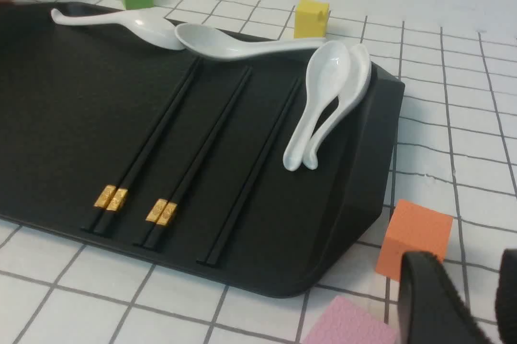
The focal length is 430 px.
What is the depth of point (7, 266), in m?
0.234
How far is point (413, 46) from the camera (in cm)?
47.5
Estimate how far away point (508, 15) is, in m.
0.505
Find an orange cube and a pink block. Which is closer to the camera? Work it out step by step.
Orange cube: at (412, 237), depth ≈ 23.2 cm
Pink block: at (351, 325), depth ≈ 20.0 cm
Compare the depths: 20.0 < 23.2
Closer: pink block
